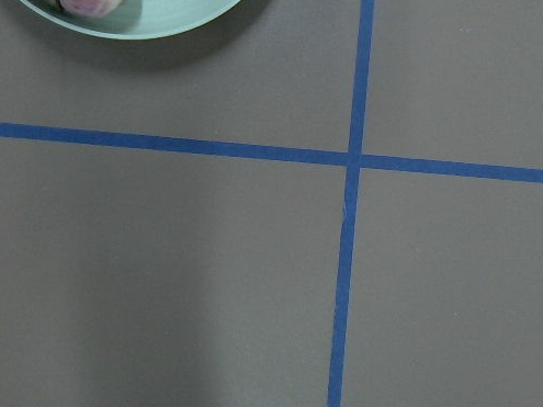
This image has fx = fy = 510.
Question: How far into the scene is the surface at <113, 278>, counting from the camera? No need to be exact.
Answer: 37cm.

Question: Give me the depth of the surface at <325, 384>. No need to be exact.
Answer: 38cm.

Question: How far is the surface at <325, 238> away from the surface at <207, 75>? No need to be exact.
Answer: 15cm.

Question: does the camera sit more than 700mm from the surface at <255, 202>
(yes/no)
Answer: No.

